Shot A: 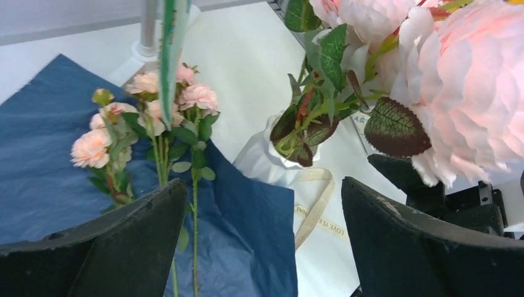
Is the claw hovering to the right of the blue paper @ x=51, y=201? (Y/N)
Y

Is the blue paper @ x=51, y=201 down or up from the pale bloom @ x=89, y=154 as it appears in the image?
down

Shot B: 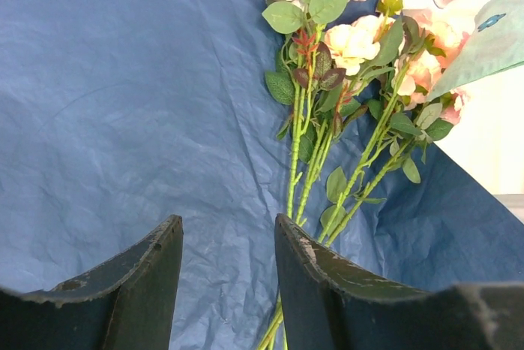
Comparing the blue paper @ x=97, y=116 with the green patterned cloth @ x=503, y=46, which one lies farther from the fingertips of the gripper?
green patterned cloth

